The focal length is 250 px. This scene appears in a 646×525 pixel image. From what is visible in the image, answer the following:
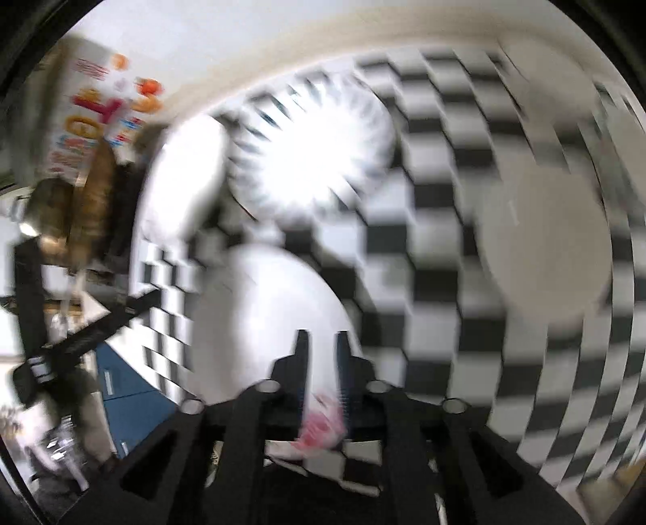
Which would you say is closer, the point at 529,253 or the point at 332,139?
the point at 529,253

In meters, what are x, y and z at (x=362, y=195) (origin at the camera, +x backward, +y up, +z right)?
(-0.217, 0.070, 0.037)

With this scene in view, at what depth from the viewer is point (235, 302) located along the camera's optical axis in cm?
21.6

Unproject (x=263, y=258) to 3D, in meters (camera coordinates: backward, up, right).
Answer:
(-0.205, 0.012, -0.050)

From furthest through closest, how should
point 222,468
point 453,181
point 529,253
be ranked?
point 453,181 > point 529,253 > point 222,468

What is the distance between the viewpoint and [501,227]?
166 millimetres

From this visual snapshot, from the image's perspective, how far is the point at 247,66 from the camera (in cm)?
26.9

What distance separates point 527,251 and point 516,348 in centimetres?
8.1

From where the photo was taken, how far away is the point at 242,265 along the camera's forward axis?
21.4cm

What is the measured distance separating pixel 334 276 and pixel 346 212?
0.059 metres

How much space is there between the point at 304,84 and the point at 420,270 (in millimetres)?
278

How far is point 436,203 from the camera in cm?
19.1

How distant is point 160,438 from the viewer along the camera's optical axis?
0.151 feet

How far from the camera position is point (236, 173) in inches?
11.18

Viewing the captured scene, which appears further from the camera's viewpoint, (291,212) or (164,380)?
(164,380)

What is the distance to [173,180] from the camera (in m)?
0.348

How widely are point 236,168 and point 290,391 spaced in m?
0.290

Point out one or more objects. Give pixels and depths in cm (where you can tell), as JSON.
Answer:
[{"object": "greyish-white plate", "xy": [545, 242]}, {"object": "rayed plate", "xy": [311, 150], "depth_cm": 24.4}]
